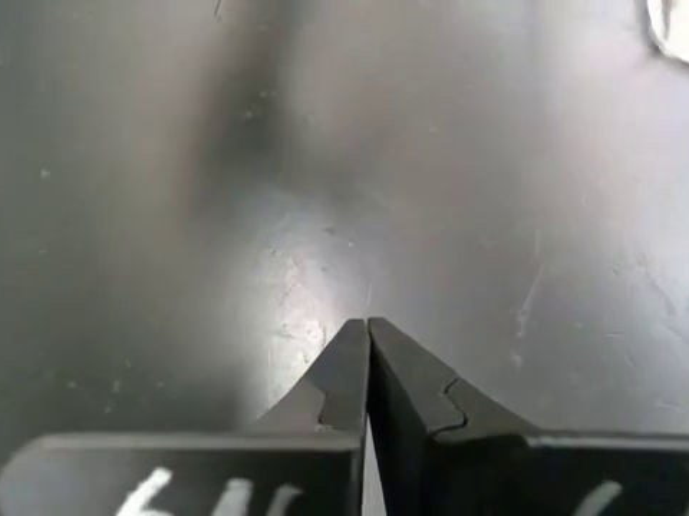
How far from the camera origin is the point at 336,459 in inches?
1.35

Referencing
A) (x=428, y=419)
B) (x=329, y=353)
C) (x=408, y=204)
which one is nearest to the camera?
(x=428, y=419)

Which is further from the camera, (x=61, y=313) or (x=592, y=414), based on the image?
(x=592, y=414)

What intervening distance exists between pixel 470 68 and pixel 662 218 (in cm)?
14.6

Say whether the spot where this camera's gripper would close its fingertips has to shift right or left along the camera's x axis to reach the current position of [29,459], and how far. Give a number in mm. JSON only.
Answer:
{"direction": "left", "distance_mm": 28}

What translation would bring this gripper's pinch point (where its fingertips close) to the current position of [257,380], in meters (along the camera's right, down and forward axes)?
(-0.037, 0.027, 0.065)

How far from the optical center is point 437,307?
0.212 metres

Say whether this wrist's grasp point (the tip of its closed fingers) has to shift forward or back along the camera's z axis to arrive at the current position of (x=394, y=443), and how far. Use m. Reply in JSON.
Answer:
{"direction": "back", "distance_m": 0.031}

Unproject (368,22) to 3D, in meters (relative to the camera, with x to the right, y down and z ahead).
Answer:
(0.012, -0.124, 0.245)

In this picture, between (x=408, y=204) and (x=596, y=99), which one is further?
(x=596, y=99)

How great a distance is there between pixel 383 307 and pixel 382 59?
0.130m

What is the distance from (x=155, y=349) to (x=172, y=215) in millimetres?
52

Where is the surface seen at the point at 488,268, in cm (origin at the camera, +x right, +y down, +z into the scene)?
(6.9, 0.5, 22.9)

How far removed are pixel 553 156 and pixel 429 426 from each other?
24.4 cm

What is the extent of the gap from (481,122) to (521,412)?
14.8 centimetres

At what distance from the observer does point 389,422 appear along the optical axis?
0.080 metres

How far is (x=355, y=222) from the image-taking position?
20.9 centimetres

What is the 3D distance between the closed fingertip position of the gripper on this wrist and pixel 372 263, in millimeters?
99

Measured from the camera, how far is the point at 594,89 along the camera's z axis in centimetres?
29.8

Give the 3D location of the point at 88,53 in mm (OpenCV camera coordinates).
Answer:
(-105, -84, 185)

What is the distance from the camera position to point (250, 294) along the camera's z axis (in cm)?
18.3

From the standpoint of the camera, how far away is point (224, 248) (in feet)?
0.602

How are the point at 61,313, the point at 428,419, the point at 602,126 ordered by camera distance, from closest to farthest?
the point at 428,419 < the point at 61,313 < the point at 602,126

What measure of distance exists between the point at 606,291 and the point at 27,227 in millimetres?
269

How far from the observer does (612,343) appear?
244 mm

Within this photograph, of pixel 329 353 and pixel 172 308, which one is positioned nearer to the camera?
pixel 329 353

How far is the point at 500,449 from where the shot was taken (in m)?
0.045
